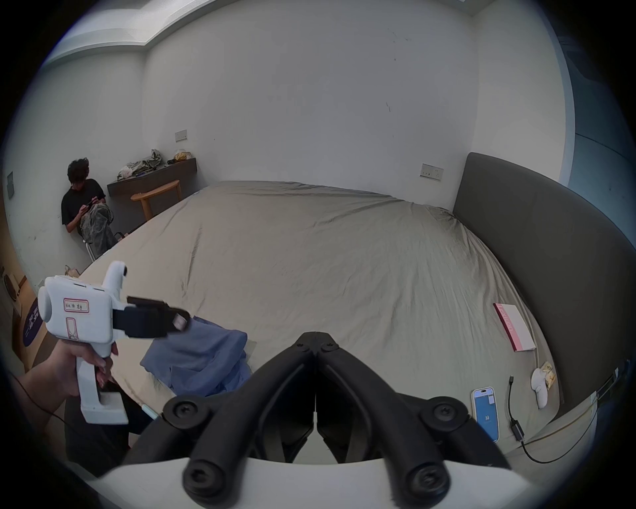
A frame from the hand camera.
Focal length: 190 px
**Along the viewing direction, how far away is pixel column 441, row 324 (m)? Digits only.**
0.421

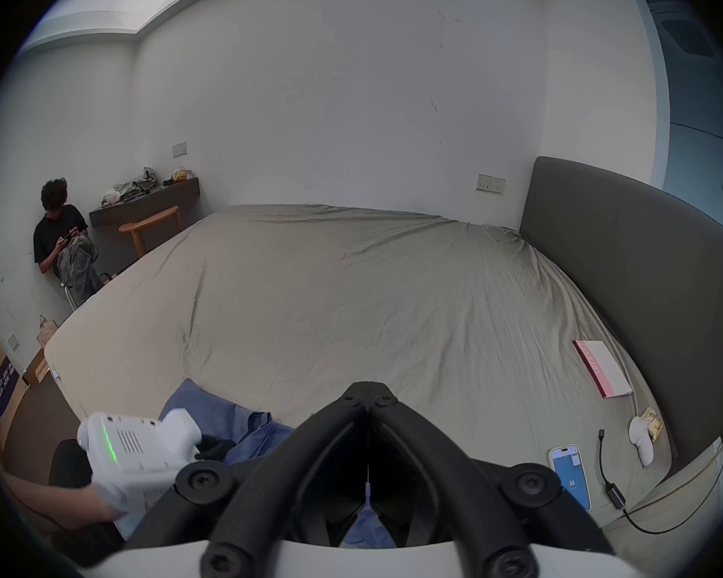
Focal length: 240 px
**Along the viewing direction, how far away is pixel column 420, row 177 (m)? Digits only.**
1.237

